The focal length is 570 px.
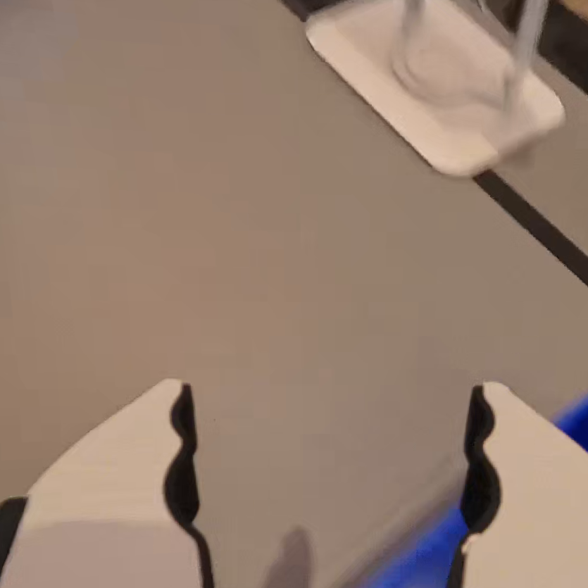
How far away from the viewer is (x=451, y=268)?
0.478 metres

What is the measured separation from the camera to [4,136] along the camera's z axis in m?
0.535

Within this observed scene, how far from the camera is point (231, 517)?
352mm

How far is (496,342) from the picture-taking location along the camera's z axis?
0.438 metres

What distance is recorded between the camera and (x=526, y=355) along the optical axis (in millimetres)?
432

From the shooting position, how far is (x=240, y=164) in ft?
1.745

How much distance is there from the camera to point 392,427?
1.290 ft

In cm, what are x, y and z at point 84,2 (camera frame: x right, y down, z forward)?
(-19.3, -26.0, 63.9)

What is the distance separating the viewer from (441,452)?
1.256 feet

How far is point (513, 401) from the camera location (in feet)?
0.369
